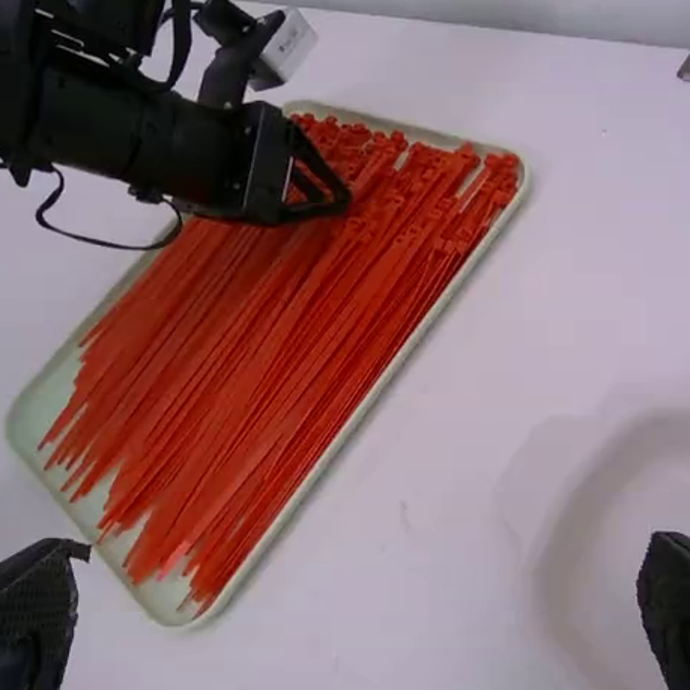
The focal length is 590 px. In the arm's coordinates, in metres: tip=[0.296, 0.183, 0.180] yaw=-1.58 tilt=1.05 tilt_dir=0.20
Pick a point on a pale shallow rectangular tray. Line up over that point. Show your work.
Pale shallow rectangular tray: pixel (33, 411)
Going straight down, the gripper lands at: (529, 669)
Offset right in the picture ≈ -0.351 m
Offset up in the picture ≈ 0.188 m
Picture right, in the arm's axes = (cos(yaw), sin(yaw)) = (cos(-1.58), sin(-1.58)) = (-0.009, -1.000)
Picture up, in the arm's axes = (-sin(yaw), cos(yaw)) = (1.000, -0.009)
Move = offset right · picture right + offset up · picture up = -0.351 · (-0.009, -1.000) + 0.188 · (1.000, -0.009) = (0.191, 0.349) m
Target = tip + move = (0.296, 0.183) + (0.191, 0.349) = (0.487, 0.532) m
Length of the move = √(0.191² + 0.349²) = 0.398 m
Lined up to begin with (within 0.02 m)? 0.398 ≥ 0.02, so no
